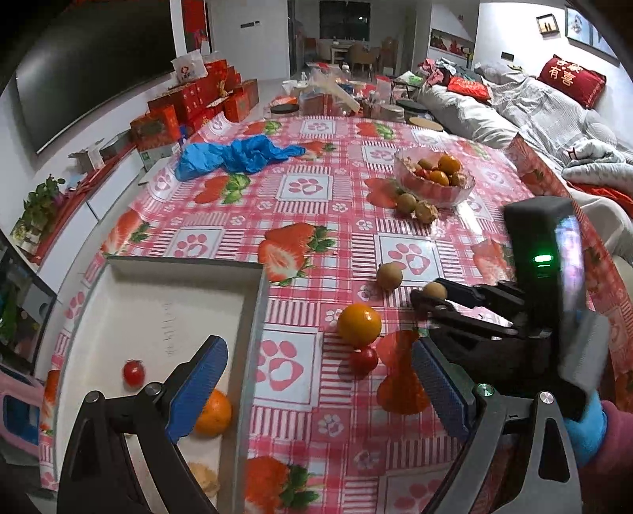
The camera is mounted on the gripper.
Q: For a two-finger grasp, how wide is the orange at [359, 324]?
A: Roughly 34 mm.
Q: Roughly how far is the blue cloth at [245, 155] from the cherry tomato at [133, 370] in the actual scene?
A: Roughly 358 mm.
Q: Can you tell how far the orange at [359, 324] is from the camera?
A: Roughly 181 mm.
